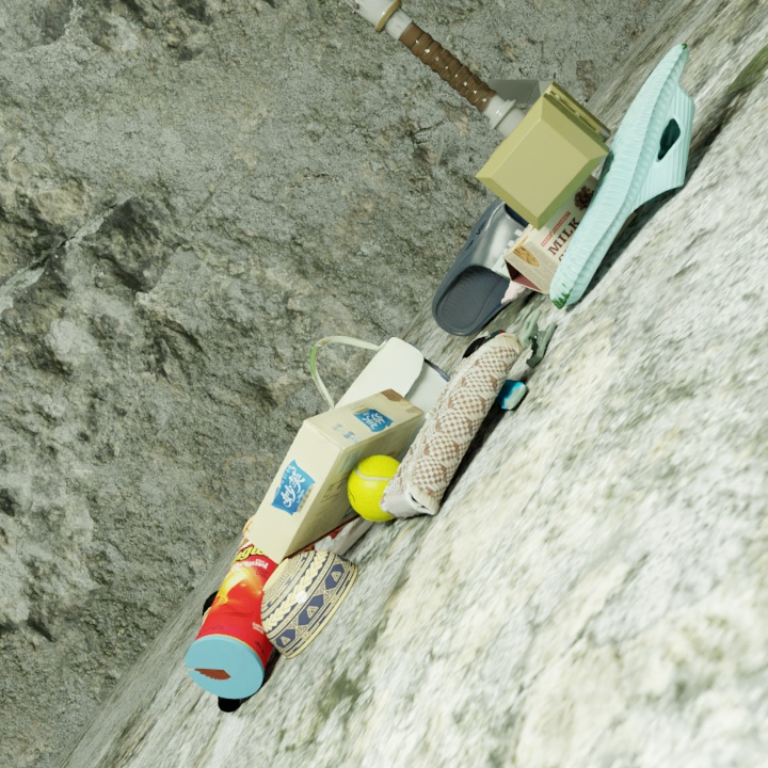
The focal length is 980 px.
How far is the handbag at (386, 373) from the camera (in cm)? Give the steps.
Edges: (308, 367), (448, 381)
Actual size across the line of sight: about 17.4 cm
Apparent size = sqrt((448 - 308)^2 + (381 - 367)^2) = 141 px
Depth = focal length * actual size / apparent size = 980 * 17.4 / 141 = 120.9 cm
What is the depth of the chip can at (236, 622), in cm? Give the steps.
Edges: (269, 557), (212, 693)
Actual size across the line of sight: about 16.1 cm
Apparent size = sqrt((269 - 212)^2 + (693 - 557)^2) = 147 px
Depth = focal length * actual size / apparent size = 980 * 16.1 / 147 = 107.3 cm
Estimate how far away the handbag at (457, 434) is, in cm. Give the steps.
Edges: (500, 333), (402, 517)
Actual size across the line of sight: about 19.5 cm
Apparent size = sqrt((500 - 402)^2 + (517 - 333)^2) = 208 px
Depth = focal length * actual size / apparent size = 980 * 19.5 / 208 = 91.9 cm
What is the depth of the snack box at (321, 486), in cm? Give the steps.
Edges: (391, 390), (262, 553)
Actual size across the line of sight: about 22.7 cm
Apparent size = sqrt((391 - 262)^2 + (553 - 390)^2) = 208 px
Depth = focal length * actual size / apparent size = 980 * 22.7 / 208 = 107.0 cm
